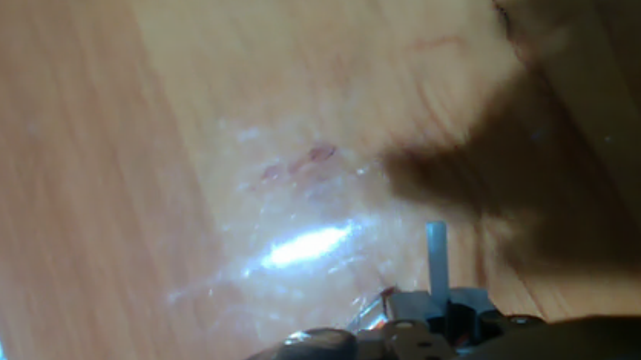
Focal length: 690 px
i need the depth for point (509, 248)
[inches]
17 inches
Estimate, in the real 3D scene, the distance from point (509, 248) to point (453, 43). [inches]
5 inches
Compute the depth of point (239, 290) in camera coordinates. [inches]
18 inches
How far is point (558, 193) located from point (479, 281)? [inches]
3 inches
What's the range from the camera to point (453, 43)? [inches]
17 inches
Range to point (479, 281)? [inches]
17 inches
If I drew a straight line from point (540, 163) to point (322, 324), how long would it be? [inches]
7 inches
